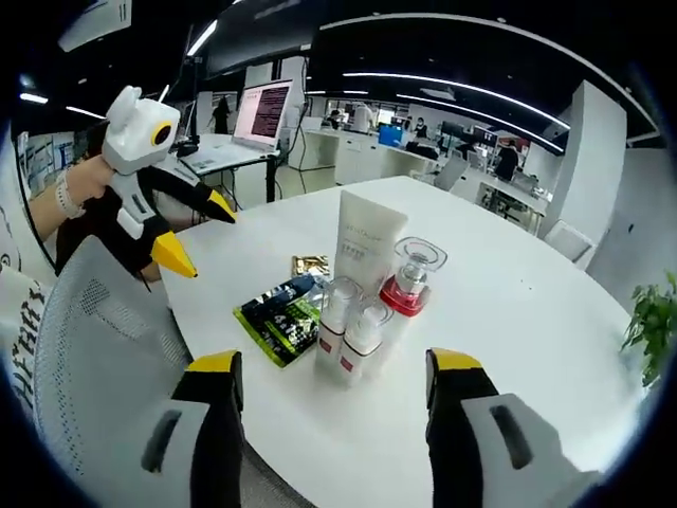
- Is the white tube located at (370,228) broader than 25 millimetres?
- Yep.
- Answer farther or closer: relative to the camera, which way must the white tube located at (370,228) move to reach the laptop located at (264,103)?
- Farther.
- If the robot picked up the laptop located at (264,103) and carried it over to the white tube located at (370,228), would it move up or down in the image?
- Down.
